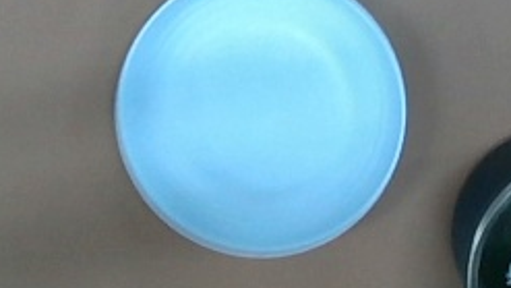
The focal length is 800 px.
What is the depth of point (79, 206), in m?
0.58
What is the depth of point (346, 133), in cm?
57.0
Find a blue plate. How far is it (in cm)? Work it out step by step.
Position in the image: (261, 96)
Opposite edges: (116, 111), (404, 111)
Apparent size = 404 - 116 = 288 px
Actual size ~ 19.8 cm
Depth = focal length * actual size / apparent size = 800 * 19.8 / 288 = 55.0 cm
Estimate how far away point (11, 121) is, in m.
0.57
